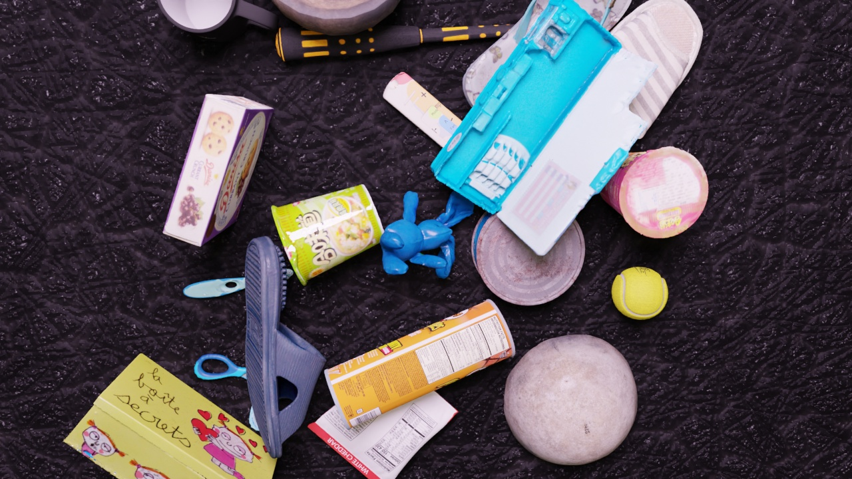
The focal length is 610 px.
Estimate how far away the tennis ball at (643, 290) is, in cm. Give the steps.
Opposite edges: (611, 293), (668, 293)
Physical size across the view: about 7.0 cm
Size in the image = 668 - 611 = 57 px
Distance from the camera = focal length * physical size / size in the image = 610 * 7.0 / 57 = 74.9 cm
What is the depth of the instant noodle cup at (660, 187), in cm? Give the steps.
Opposite edges: (688, 153), (632, 228)
Physical size across the view: about 10.8 cm
Size in the image = sqrt((688 - 632)^2 + (228 - 153)^2) = 94 px
Distance from the camera = focal length * physical size / size in the image = 610 * 10.8 / 94 = 70.1 cm
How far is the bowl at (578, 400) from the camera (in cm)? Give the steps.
Opposite edges: (503, 399), (637, 399)
Physical size across the view: about 17.0 cm
Size in the image = 637 - 503 = 134 px
Distance from the camera = focal length * physical size / size in the image = 610 * 17.0 / 134 = 77.4 cm
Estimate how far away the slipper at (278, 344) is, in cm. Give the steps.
Opposite edges: (269, 238), (273, 458)
Physical size across the view: about 26.0 cm
Size in the image = sqrt((273 - 269)^2 + (458 - 238)^2) = 220 px
Distance from the camera = focal length * physical size / size in the image = 610 * 26.0 / 220 = 72.1 cm
